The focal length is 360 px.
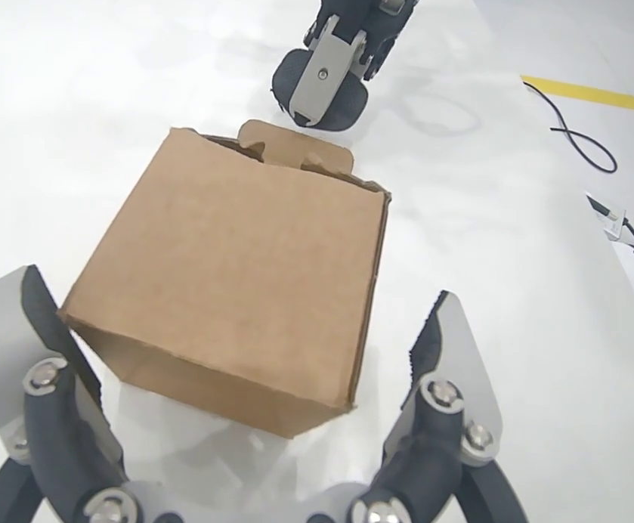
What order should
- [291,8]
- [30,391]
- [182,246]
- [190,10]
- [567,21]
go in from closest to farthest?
[30,391] < [182,246] < [190,10] < [291,8] < [567,21]

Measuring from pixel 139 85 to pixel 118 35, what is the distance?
7.0 cm

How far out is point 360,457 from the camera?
159 millimetres

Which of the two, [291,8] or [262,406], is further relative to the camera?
[291,8]

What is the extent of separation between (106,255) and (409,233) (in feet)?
0.600

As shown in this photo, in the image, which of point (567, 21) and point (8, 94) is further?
point (567, 21)

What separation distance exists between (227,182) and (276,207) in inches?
0.76

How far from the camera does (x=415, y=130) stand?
291 mm

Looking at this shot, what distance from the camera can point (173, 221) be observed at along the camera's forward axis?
4.15 inches

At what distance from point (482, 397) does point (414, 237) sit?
5.87 inches

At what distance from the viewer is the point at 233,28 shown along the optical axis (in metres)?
0.312

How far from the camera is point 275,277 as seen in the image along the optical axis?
0.104m

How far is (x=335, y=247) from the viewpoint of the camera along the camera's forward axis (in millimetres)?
118

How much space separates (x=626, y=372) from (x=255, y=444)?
0.694 ft

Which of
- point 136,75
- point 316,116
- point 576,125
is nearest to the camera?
point 316,116

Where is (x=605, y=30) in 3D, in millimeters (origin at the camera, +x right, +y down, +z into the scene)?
(1445, -1154, 1982)

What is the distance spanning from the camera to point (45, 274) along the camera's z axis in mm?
162

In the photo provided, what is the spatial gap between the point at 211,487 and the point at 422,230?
7.27 inches

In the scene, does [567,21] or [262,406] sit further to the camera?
[567,21]

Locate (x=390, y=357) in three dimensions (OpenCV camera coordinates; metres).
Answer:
(0.036, 0.048, 0.188)

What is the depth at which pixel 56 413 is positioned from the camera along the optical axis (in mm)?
61

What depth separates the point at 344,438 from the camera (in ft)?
0.530

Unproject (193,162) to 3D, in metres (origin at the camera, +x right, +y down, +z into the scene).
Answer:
(-0.043, -0.035, 0.122)
